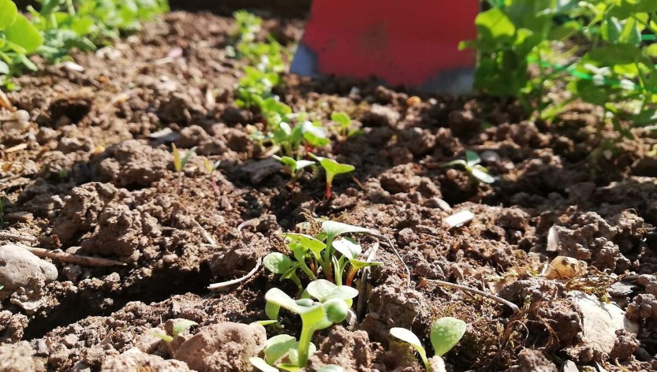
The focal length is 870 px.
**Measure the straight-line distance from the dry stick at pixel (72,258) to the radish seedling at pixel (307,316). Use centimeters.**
11.8 cm

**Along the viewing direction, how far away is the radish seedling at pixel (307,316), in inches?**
11.1 in

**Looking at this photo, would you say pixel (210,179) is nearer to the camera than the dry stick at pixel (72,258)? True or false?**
False

